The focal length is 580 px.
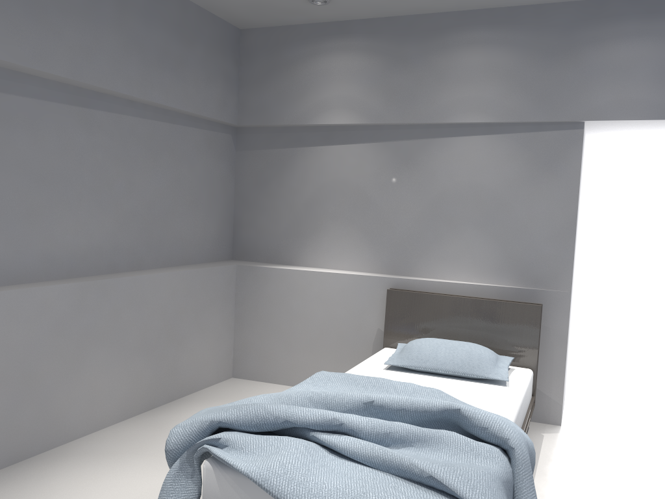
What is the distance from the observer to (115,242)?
363 cm

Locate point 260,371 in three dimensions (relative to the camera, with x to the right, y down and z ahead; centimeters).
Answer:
(-56, 95, 448)

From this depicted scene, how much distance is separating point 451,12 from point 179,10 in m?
1.84

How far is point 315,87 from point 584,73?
1.86 meters

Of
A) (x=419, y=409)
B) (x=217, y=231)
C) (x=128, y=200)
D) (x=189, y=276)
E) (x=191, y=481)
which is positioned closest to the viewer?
(x=191, y=481)

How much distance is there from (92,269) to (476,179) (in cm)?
257

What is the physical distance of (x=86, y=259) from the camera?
3434 millimetres

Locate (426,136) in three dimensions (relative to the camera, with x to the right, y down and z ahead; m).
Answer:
(0.67, -0.81, 4.11)

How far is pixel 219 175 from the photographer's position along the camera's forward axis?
15.0ft

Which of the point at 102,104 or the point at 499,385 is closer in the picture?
the point at 499,385

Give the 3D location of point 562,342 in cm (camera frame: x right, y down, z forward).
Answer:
(151, 61, 380)

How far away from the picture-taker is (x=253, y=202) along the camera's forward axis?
186 inches

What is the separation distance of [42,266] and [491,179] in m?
2.84

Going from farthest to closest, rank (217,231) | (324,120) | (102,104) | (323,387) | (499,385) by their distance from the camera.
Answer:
(217,231) → (324,120) → (102,104) → (499,385) → (323,387)

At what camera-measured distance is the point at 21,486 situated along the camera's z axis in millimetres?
2724

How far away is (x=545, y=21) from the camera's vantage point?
12.2 ft

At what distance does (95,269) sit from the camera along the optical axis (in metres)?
3.50

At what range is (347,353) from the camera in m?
4.25

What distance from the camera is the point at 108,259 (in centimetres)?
359

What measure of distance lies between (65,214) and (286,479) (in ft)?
7.06

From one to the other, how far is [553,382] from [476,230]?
3.71 feet

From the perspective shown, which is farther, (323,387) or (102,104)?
(102,104)

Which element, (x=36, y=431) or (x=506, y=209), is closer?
(x=36, y=431)
